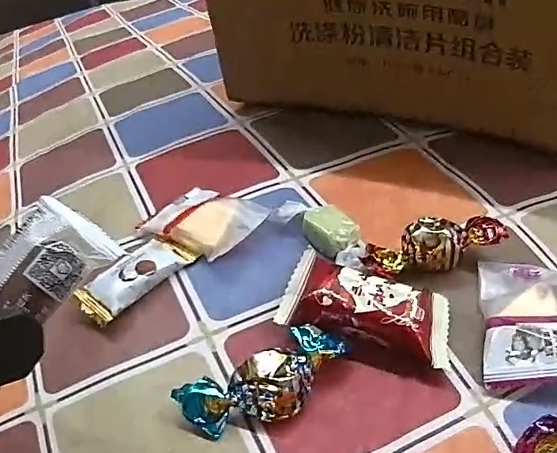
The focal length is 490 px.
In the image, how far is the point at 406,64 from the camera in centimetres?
25.7

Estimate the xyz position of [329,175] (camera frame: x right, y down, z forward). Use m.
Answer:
(0.027, -0.027, 0.256)

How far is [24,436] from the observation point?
160 millimetres

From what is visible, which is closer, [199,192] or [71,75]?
[199,192]

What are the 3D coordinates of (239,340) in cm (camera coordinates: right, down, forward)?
(-1.5, 4.4, 18.3)

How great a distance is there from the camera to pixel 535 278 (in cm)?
18.1

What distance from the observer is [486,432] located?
14.4 cm

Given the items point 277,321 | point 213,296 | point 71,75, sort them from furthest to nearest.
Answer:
1. point 71,75
2. point 213,296
3. point 277,321

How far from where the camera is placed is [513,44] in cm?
22.2

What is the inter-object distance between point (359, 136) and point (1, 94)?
16.42 inches

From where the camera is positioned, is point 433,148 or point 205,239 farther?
point 433,148

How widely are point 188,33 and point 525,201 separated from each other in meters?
0.383

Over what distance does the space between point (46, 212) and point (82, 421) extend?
90 millimetres

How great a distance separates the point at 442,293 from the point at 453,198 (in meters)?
0.065

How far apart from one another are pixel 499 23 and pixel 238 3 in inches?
5.62

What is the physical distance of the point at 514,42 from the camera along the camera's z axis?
22.1cm

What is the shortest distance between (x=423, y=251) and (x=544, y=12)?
14.6 cm

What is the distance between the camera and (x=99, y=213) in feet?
0.856

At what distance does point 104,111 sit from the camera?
365 millimetres

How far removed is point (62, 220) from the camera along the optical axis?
0.393 ft

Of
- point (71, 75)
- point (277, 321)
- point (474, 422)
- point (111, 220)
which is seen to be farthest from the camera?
point (71, 75)

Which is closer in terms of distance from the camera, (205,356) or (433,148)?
(205,356)

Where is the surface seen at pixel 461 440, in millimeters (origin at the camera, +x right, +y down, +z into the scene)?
(63, 67, 143)
